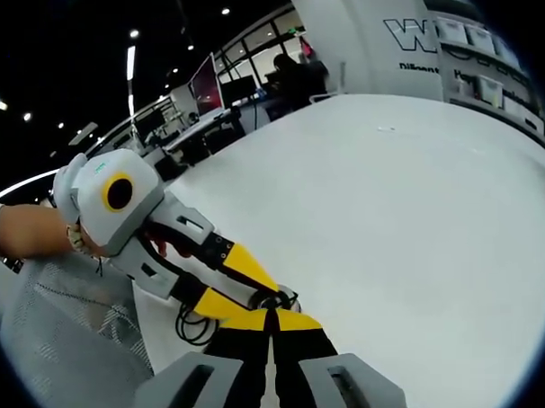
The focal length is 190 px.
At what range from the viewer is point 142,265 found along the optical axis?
4.60 inches

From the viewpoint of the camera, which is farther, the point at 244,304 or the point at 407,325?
the point at 244,304

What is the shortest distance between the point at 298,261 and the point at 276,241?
40 mm

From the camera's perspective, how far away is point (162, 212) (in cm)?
14.3

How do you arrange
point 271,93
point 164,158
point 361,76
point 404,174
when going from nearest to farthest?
point 404,174 < point 361,76 < point 271,93 < point 164,158

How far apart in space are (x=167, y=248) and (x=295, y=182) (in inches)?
9.09

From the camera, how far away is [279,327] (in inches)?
3.09

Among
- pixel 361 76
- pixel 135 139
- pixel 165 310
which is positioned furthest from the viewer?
pixel 135 139

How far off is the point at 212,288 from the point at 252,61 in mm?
3942

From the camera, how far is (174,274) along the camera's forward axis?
119mm

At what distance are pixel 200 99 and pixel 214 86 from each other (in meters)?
0.213

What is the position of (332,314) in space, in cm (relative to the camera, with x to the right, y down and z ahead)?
(4.7, 8.6, 12.6)

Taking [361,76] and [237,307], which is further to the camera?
[361,76]

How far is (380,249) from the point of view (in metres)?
0.156

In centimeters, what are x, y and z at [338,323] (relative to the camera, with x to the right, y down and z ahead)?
(5.1, 9.0, 11.7)

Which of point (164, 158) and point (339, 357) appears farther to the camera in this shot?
point (164, 158)

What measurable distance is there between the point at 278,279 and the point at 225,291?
0.185 ft

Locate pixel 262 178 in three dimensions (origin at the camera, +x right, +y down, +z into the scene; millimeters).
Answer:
(-19, -47, 344)

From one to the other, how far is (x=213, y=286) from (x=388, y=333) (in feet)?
0.569

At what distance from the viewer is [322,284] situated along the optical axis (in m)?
0.150

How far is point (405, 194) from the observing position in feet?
0.647

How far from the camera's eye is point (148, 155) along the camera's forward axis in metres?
2.837

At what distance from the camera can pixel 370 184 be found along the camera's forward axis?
235mm
